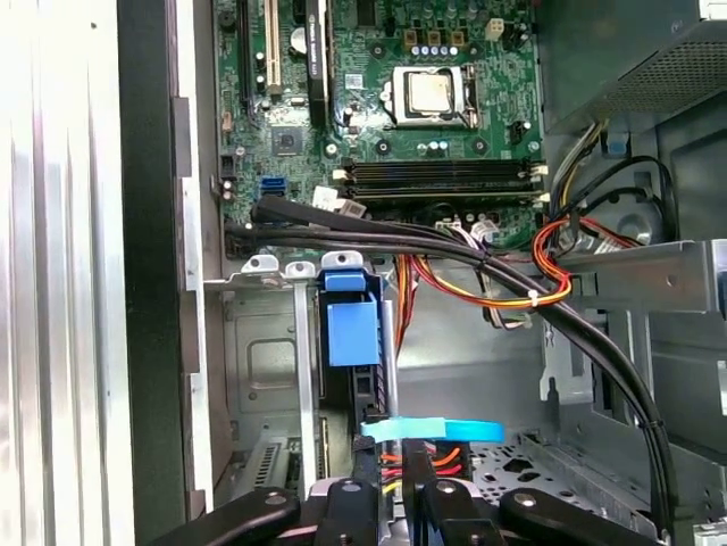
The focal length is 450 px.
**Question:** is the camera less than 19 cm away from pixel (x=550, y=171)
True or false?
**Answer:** false

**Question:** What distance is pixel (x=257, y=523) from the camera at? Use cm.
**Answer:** Depth: 9.4 cm.

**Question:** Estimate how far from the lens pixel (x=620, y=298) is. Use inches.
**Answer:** About 10.5 in.

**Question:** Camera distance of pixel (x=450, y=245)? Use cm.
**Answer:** It's roughly 27.5 cm from the lens.

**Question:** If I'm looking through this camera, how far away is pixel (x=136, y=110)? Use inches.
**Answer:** I'd estimate 6.6 in.

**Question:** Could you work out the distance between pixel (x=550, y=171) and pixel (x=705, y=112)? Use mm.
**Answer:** Estimated: 111 mm.

